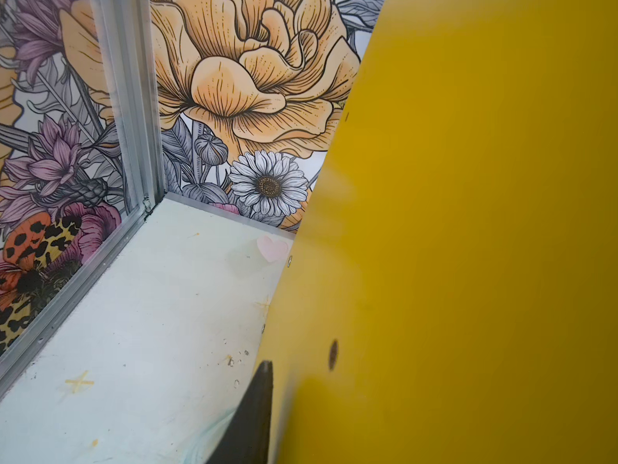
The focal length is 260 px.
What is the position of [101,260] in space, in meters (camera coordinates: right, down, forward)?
(-0.285, 0.037, 0.361)

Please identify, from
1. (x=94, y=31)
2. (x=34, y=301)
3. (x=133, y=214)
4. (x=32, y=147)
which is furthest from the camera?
(x=133, y=214)

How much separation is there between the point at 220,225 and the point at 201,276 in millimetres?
92

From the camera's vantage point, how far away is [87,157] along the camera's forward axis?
31.2 centimetres

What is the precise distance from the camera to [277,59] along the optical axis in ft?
1.00

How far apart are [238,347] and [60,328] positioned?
0.600ft

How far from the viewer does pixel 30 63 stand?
222mm

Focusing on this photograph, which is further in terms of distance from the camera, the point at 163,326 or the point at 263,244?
the point at 263,244

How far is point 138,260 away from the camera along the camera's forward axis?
1.132 feet

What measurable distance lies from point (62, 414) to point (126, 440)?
0.06 meters

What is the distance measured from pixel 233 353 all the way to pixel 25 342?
0.23 m

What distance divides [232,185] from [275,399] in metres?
0.40

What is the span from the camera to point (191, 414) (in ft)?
0.87

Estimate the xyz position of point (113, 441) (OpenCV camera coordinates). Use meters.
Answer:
(-0.174, 0.174, 0.238)

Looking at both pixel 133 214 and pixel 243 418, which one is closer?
pixel 243 418

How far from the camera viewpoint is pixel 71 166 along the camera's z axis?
0.29 metres

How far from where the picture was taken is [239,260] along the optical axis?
391 millimetres

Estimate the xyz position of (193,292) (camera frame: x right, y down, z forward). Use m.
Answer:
(-0.149, 0.073, 0.340)

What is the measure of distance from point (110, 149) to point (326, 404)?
0.41 m

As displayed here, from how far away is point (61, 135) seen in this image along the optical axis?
26.9cm

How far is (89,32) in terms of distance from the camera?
10.46 inches

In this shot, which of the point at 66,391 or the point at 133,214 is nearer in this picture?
the point at 66,391

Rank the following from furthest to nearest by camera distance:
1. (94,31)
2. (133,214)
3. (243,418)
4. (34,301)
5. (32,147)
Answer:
(133,214) > (34,301) > (94,31) > (32,147) > (243,418)
